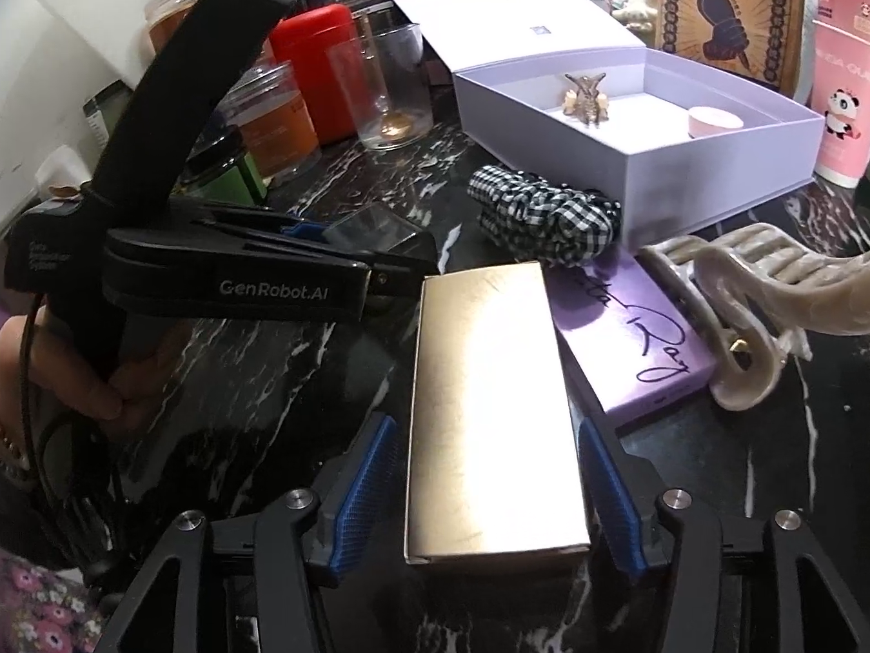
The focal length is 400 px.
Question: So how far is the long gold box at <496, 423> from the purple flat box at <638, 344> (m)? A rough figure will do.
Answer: 0.07 m

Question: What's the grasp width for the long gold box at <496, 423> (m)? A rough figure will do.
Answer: 0.04 m

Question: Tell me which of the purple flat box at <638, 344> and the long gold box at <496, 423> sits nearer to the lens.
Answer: The long gold box

